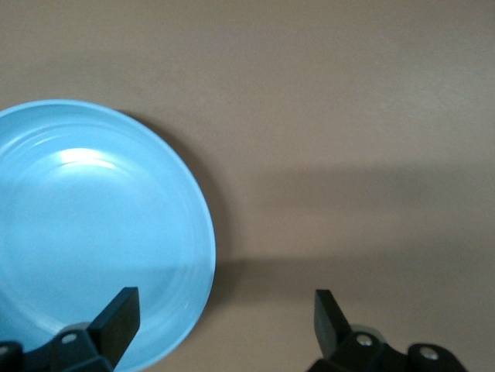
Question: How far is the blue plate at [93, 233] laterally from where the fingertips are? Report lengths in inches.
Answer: left 4.2

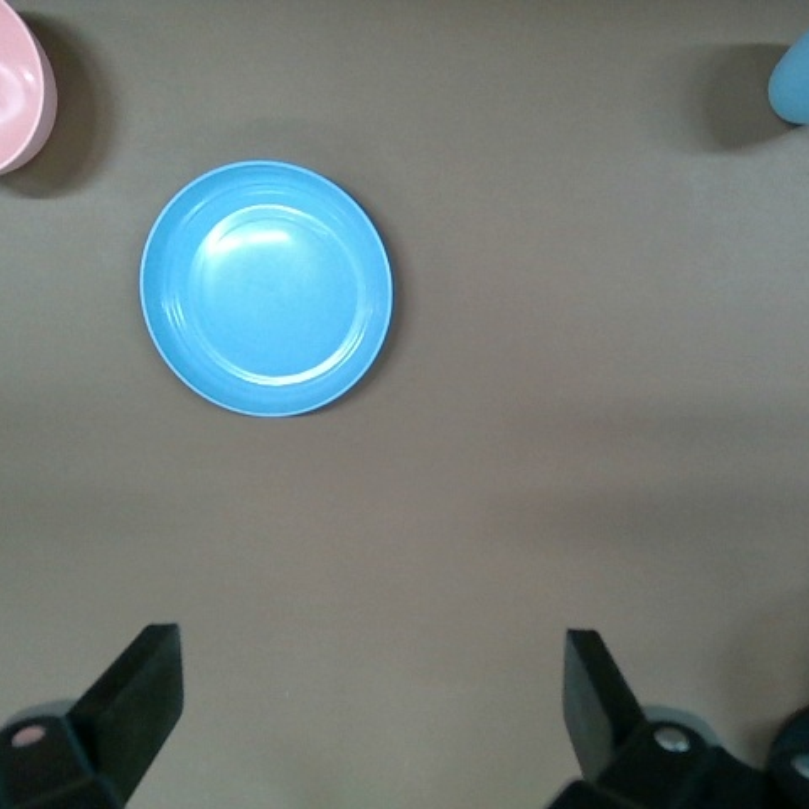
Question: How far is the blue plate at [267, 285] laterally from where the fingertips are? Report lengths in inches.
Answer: left 4.4

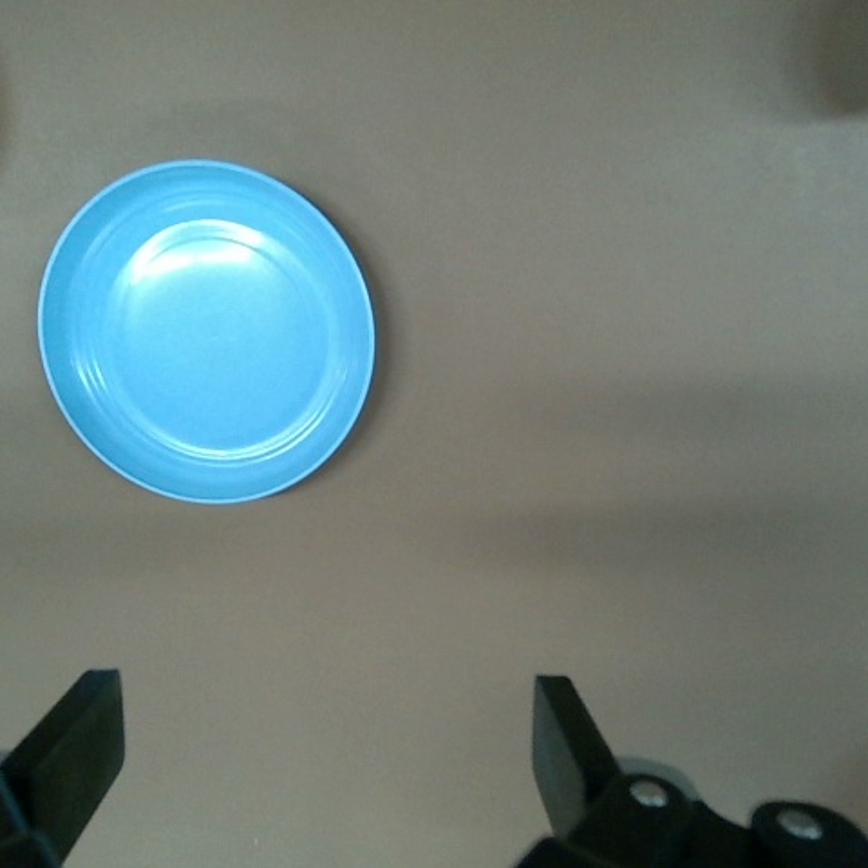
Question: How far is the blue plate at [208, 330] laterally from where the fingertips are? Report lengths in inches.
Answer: left 3.6

